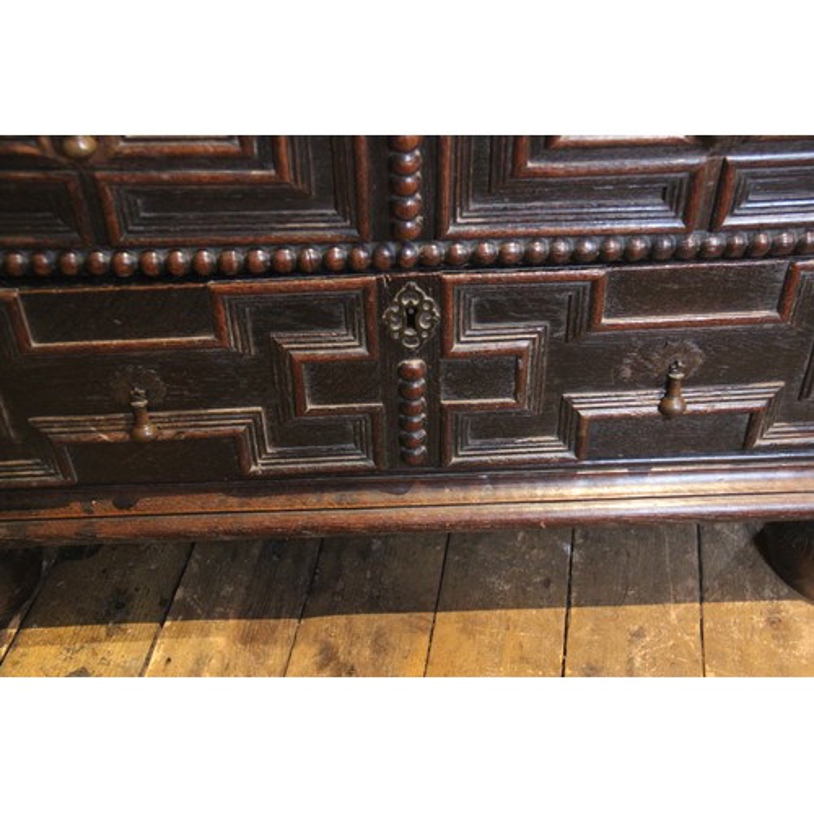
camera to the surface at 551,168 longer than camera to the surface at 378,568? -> no
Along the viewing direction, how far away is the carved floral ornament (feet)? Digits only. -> 5.2
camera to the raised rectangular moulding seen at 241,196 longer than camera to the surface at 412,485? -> no
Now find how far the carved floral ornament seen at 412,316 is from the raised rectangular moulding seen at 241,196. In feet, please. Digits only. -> 0.7
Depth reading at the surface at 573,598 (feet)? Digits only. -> 6.3
